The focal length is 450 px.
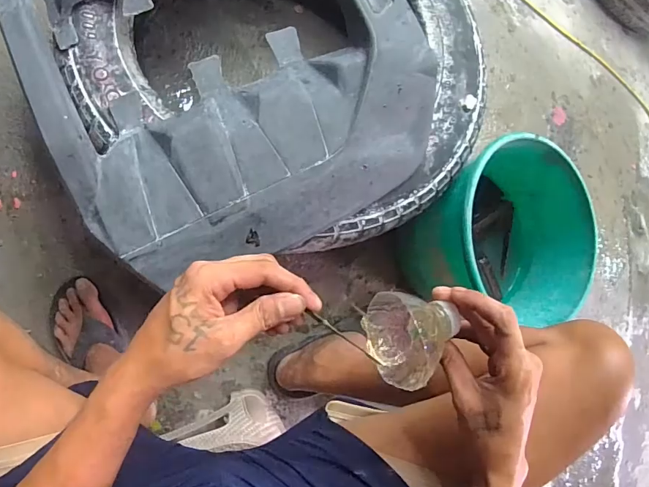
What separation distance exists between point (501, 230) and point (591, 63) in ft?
2.341

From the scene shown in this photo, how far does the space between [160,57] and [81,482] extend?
657 millimetres

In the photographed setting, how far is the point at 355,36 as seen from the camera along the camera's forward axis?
490 mm

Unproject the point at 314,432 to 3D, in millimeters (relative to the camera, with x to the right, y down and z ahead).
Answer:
(-4, 202, 457)

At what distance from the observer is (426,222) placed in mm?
649

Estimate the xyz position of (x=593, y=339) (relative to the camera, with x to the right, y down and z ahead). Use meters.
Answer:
(0.264, 0.080, 0.368)

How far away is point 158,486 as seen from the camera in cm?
36.2

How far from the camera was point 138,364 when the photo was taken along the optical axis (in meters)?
0.275

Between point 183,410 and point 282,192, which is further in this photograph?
point 183,410

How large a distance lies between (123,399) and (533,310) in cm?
62.2

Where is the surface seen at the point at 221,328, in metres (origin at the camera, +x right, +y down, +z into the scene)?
(-0.068, 0.057, 0.291)

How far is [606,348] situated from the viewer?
352 millimetres

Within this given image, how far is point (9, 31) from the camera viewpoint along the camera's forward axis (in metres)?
0.353

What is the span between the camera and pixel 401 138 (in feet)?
1.691

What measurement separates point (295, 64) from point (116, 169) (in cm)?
23.6

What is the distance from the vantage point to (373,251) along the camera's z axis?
765 mm

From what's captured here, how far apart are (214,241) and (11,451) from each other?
0.284 meters

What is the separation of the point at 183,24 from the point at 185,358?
0.651m

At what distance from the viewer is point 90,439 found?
262 millimetres
